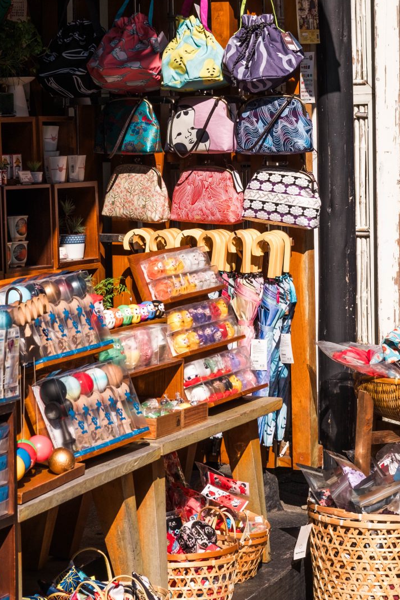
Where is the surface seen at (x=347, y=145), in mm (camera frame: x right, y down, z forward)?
(655, -687, 6129)

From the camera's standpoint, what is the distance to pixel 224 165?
6.43 metres

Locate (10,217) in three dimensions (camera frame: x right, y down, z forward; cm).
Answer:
(-86, -37, 626)

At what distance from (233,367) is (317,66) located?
1560 mm

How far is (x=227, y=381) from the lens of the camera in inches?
212

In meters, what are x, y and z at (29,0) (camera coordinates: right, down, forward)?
(-0.83, -1.45, 6.64)

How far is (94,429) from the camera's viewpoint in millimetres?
4405

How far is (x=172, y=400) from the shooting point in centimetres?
506

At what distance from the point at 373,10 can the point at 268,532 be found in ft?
9.04

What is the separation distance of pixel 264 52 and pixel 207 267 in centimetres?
107

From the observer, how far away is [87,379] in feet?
14.6

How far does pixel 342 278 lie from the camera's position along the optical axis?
6143 millimetres

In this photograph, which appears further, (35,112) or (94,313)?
(35,112)

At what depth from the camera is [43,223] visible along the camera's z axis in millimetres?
6433

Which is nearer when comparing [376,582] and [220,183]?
[376,582]

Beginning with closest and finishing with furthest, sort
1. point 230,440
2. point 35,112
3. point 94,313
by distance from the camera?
point 94,313 < point 230,440 < point 35,112

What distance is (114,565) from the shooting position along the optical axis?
464cm

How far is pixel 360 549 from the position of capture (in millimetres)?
5191

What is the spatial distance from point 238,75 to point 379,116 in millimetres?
1032

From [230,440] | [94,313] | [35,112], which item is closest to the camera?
[94,313]

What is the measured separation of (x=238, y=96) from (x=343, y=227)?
0.79 metres

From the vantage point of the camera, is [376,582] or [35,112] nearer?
[376,582]

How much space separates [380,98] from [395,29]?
34 centimetres
